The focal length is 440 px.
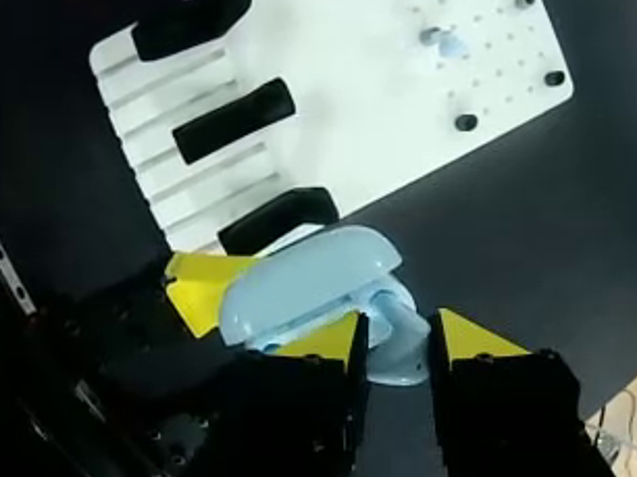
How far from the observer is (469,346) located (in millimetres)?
105

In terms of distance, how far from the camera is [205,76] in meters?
0.236

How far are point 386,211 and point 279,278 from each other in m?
0.186

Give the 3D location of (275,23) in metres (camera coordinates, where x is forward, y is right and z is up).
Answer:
(0.234, -0.029, 0.122)

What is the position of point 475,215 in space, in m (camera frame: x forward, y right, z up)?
(0.289, 0.107, 0.014)

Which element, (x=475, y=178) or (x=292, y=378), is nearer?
(x=292, y=378)

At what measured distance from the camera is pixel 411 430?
327 mm

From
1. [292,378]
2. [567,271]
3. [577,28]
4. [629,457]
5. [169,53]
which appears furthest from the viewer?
[629,457]

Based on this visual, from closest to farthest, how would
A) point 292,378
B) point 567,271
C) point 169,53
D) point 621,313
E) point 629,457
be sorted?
point 292,378, point 169,53, point 567,271, point 621,313, point 629,457

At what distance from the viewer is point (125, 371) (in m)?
0.277

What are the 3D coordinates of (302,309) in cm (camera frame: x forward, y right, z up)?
(10.3, -0.4, -1.7)

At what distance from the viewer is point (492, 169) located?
28.3 cm

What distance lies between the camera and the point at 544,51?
0.853 feet

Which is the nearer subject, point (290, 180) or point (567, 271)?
point (290, 180)

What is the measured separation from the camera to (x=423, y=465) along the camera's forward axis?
1.115 ft

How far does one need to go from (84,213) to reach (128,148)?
2.08 inches

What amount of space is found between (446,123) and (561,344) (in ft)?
0.732

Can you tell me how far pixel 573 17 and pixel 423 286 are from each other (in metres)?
0.235

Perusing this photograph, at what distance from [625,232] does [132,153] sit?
38.8 cm

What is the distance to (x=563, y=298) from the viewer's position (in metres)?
0.323

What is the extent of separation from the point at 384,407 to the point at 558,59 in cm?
29.1

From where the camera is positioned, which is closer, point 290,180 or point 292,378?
point 292,378

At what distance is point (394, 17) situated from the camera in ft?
0.794
